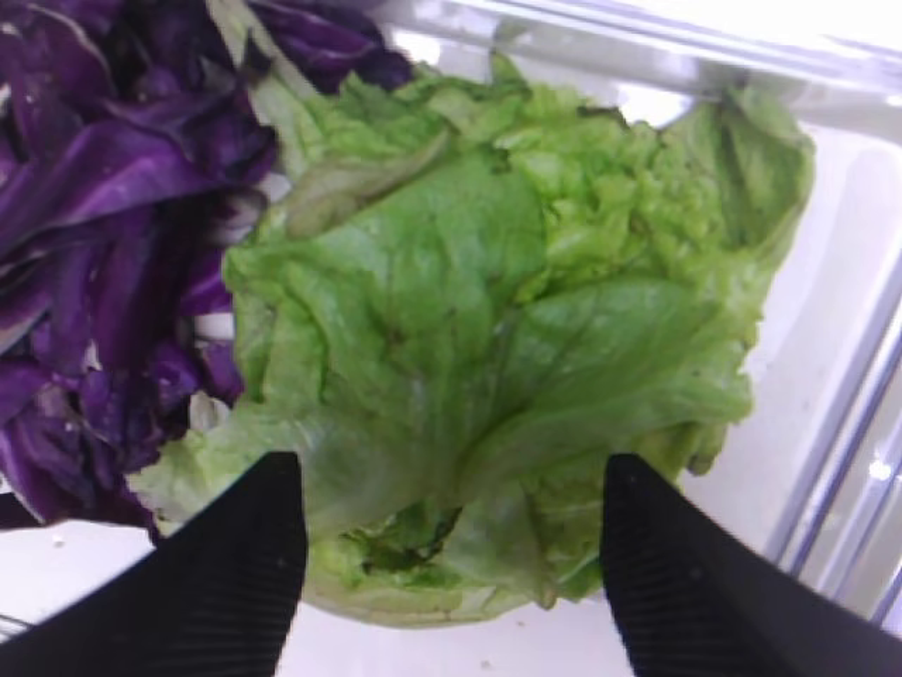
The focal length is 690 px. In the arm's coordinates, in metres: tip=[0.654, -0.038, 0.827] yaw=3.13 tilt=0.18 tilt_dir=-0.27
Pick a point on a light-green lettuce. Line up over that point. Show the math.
Light-green lettuce: at (493, 325)
Where the gripper would land: (464, 469)
Offset right in the picture ~ 0.005 m
Offset up in the picture ~ 0.029 m
Picture right, in the arm's axes = (cos(yaw), sin(yaw)) = (cos(3.13), sin(3.13)) = (-1.000, 0.012)
Picture up, in the arm's axes = (-sin(yaw), cos(yaw)) = (-0.012, -1.000)
Move = offset right * picture right + offset up * picture up = 0.005 * (-1.000, 0.012) + 0.029 * (-0.012, -1.000) = (-0.005, -0.029) m
Goal = tip + move = (0.654, -0.038) + (-0.005, -0.029) = (0.649, -0.067) m
Length of the move = sqrt((-0.005)**2 + (-0.029)**2) = 0.029 m
Lined up already (within 0.02 m)? 0.029 >= 0.02, so no
